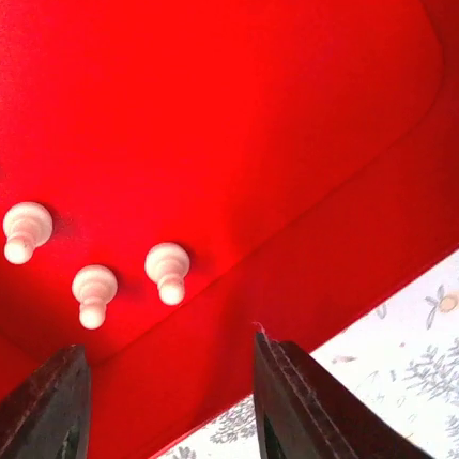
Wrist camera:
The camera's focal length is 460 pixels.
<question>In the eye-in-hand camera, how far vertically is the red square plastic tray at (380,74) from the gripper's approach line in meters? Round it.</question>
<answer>Up: 0.05 metres.</answer>
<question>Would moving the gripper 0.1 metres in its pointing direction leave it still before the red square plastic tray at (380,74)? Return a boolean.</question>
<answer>False</answer>
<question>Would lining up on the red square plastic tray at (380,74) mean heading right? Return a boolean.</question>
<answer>True</answer>
